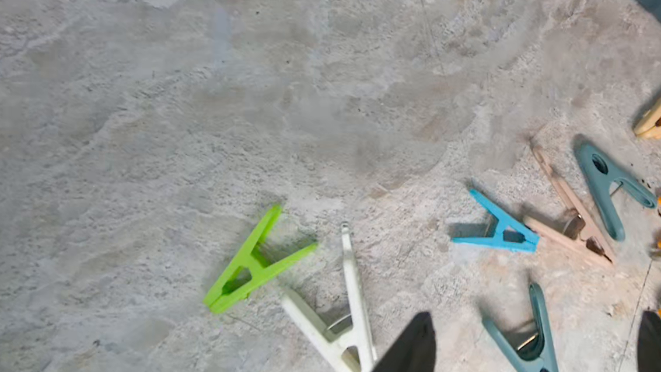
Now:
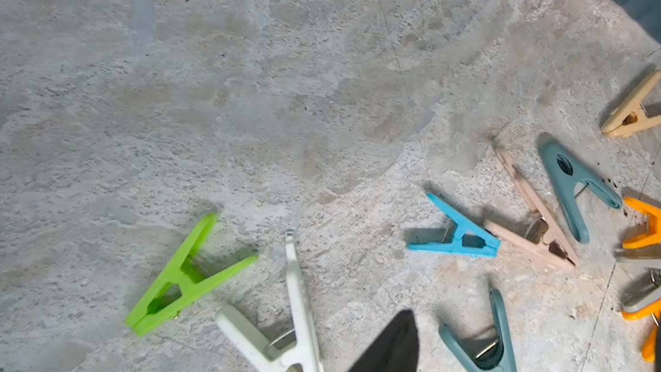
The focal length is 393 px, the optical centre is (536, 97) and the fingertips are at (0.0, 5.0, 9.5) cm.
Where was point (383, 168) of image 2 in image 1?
[428, 166]
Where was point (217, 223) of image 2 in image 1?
[282, 214]
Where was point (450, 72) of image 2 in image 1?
[490, 76]
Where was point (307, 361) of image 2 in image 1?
[362, 344]
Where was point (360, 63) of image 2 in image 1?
[408, 69]
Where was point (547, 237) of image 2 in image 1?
[584, 234]
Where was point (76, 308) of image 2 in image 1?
[161, 287]
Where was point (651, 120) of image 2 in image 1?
out of view
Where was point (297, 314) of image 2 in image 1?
[353, 300]
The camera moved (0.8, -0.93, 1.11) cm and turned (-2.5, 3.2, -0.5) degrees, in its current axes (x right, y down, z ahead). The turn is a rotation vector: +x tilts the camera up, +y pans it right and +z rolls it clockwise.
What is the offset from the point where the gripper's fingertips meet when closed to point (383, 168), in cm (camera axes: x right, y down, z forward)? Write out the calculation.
In image 1: (428, 166)
Lens distortion: small
Without the rotation = (428, 166) rotated by (2.5, -3.2, 0.5) degrees = (404, 148)
Parallax in x = 404 − 383 = 21 px
Pixels from centre = 404 − 536 = -132 px
Depth = (focal length × move right − pixels from centre × move ahead) ÷ parallax = (393 × 0.8 − (-132) × 1.11) ÷ 21 = (314.4 − (-146.52)) ÷ 21 = 460.92 ÷ 21 = 21.9 cm
Right of the camera ≈ -8.6 cm
Down from the camera ≈ 3.7 cm
From the fingertips = (right, down, depth) − fingertips = (-8.6, 3.7, 21.9) − (0.0, 5.0, 9.5) = (-8.6, -1.3, 12.4) cm
Between the fingers? no
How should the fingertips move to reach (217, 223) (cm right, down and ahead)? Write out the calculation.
In image 1: (282, 214)
Lens distortion: small
Without the rotation = (282, 214) rotated by (2.5, -3.2, 0.5) degrees = (252, 197)
Parallax in x = 252 − 217 = 35 px
Pixels from centre = 252 − 536 = -284 px
Depth = (focal length × move right − pixels from centre × move ahead) ÷ parallax = (393 × 0.8 − (-284) × 1.11) ÷ 35 = (314.4 − (-315.24)) ÷ 35 = 629.64 ÷ 35 = 18.0 cm
Right of the camera ≈ -14.7 cm
Down from the camera ≈ 5.4 cm
From the fingertips = (right, down, depth) − fingertips = (-14.7, 5.4, 18.0) − (0.0, 5.0, 9.5) = (-14.7, 0.4, 8.5) cm
Between the fingers? no
